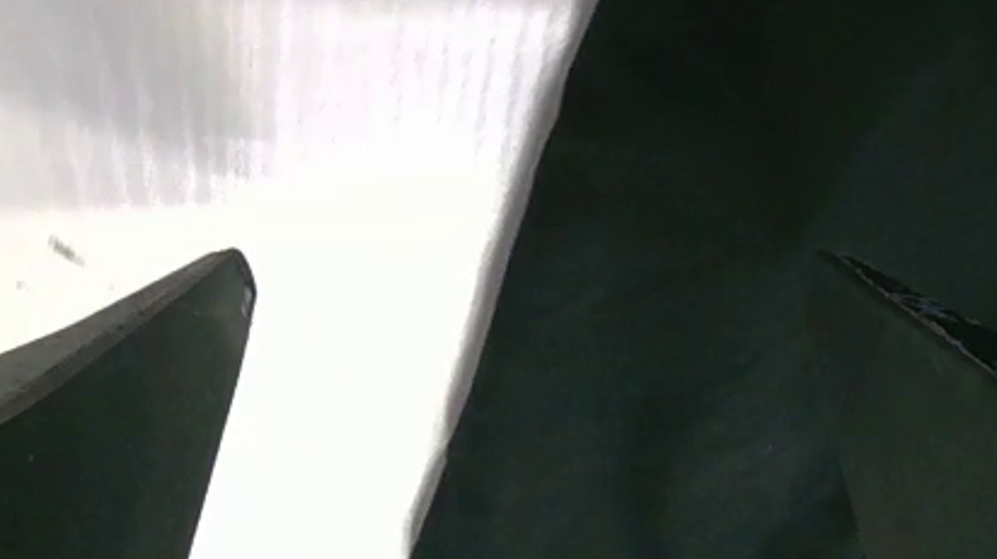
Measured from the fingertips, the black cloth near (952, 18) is 8 centimetres away.
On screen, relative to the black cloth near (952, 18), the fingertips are lower.
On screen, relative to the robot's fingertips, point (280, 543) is lower.
